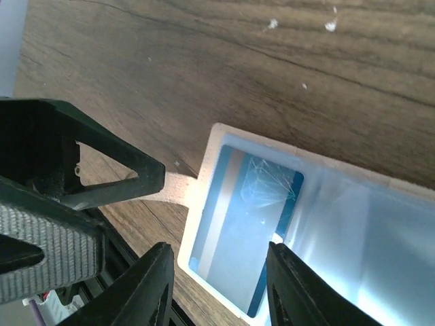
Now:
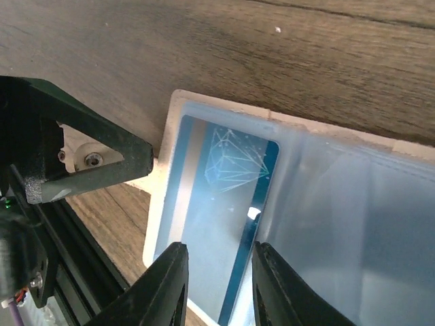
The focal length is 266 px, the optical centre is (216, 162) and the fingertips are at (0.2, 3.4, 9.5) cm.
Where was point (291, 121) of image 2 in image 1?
[314, 157]
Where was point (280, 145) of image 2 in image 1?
[305, 175]
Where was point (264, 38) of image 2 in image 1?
[292, 91]
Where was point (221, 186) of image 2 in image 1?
[254, 203]
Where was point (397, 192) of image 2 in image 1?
[391, 216]
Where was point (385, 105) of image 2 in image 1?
[385, 152]
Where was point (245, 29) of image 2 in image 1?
[277, 82]
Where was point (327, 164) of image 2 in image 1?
[339, 192]
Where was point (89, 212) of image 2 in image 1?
[122, 219]
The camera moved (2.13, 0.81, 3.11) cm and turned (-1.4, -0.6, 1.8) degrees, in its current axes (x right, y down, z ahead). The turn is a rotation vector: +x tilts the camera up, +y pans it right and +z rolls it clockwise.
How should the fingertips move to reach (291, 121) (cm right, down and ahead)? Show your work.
Match in image 1: (314, 157)
Lens distortion: small
Without the rotation = (314, 157) rotated by (1.4, 0.6, -1.8) degrees = (317, 147)
Disparity in x = 317 − 291 = 26 px
Pixels from centre = 317 − 216 = 101 px
Depth = (focal length × move right − pixels from centre × move ahead) ÷ disparity = (266 × 2.13 − 101 × 3.11) ÷ 26 = (566.58 − 314.11) ÷ 26 = 252.47 ÷ 26 = 9.7 cm
Right of the camera = (x − centre x) × depth ÷ focal length = (291 − 216) × 9.7 ÷ 266 = 2.7 cm
Down from the camera = (y − centre y) × depth ÷ focal length = (121 − 162) × 9.7 ÷ 266 = -1.5 cm
From the fingertips = (right, down, depth) − fingertips = (2.7, -1.5, 9.7) − (0.2, 3.4, 9.5) = (2.5, -4.9, 0.2) cm
Would the fingertips close on that exact spot? no
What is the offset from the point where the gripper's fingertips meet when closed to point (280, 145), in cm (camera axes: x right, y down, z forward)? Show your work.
Match in image 1: (305, 175)
Lens distortion: small
Without the rotation = (305, 175) rotated by (1.4, 0.6, -1.8) degrees = (308, 166)
Disparity in x = 308 − 280 = 28 px
Pixels from centre = 308 − 216 = 92 px
Depth = (focal length × move right − pixels from centre × move ahead) ÷ disparity = (266 × 2.13 − 92 × 3.11) ÷ 28 = (566.58 − 286.12) ÷ 28 = 280.46 ÷ 28 = 10.0 cm
Right of the camera = (x − centre x) × depth ÷ focal length = (280 − 216) × 10.0 ÷ 266 = 2.4 cm
Down from the camera = (y − centre y) × depth ÷ focal length = (145 − 162) × 10.0 ÷ 266 = -0.6 cm
From the fingertips = (right, down, depth) − fingertips = (2.4, -0.6, 10.0) − (0.2, 3.4, 9.5) = (2.2, -4.0, 0.5) cm
Would the fingertips close on that exact spot? no
